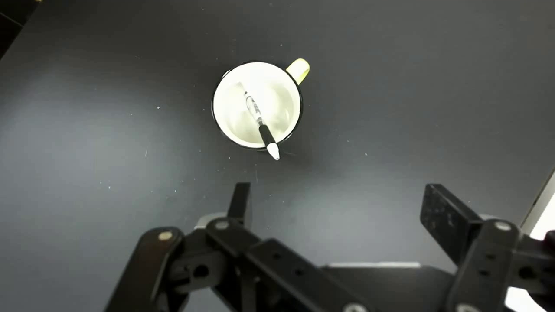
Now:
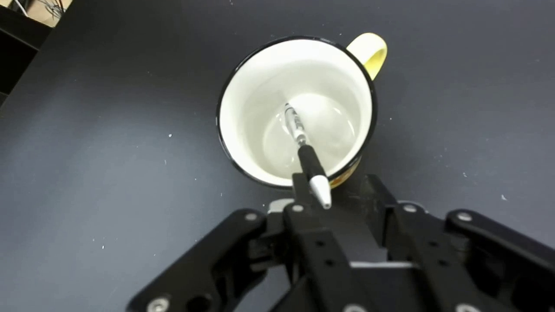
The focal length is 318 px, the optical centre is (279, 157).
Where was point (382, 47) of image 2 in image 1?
[307, 68]
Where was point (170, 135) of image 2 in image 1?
[157, 107]
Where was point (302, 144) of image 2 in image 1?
[261, 123]
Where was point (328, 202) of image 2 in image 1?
[277, 157]
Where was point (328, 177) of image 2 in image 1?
[277, 143]
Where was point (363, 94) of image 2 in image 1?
[295, 96]
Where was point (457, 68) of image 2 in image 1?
[349, 75]
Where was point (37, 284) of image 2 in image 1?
[56, 218]
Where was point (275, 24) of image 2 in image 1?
[235, 31]
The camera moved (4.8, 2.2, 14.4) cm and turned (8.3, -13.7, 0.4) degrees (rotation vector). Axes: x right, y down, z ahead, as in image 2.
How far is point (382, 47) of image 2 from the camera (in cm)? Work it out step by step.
In image 1: (307, 68)
Lens distortion: small
With the camera's turn undone = (307, 68) rotated by (-8.3, 13.7, -0.4) degrees = (384, 113)
Disparity in y = 113 - 47 = 66 px
Pixels from centre = 113 - 157 = -44 px
Depth = (focal length × move down - pixels from centre × move ahead) / disparity = (318 × 2.2 - (-44) × 14.4) / 66 = (699.6 - (-633.6)) / 66 = 1333.2 / 66 = 20.2 cm
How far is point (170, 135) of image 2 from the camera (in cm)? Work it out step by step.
In image 1: (157, 107)
Lens distortion: small
With the camera's turn undone = (157, 107) rotated by (-8.3, 13.7, -0.4) degrees = (239, 156)
Disparity in x = 239 - 170 = 69 px
Pixels from centre = 239 - 279 = -40 px
Depth = (focal length × move right - pixels from centre × move ahead) / disparity = (318 × 4.8 - (-40) × 14.4) / 69 = (1526.4 - (-576)) / 69 = 2102.4 / 69 = 30.5 cm
